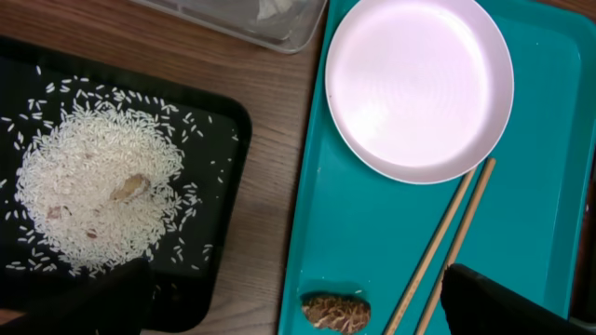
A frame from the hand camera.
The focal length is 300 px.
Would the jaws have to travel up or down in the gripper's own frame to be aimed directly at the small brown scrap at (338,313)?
down

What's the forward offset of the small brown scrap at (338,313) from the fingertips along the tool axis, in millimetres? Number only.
109

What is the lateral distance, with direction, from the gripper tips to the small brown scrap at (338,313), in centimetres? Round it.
4 right

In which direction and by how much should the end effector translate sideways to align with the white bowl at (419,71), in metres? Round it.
0.12 right

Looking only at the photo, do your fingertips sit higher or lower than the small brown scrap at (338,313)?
higher

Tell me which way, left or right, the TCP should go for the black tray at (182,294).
left

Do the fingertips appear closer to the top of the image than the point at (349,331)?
yes

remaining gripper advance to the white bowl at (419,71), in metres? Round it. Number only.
0.23

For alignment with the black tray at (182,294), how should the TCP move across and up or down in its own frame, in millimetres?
101 left and 144 down

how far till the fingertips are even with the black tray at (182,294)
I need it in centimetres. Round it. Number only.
12

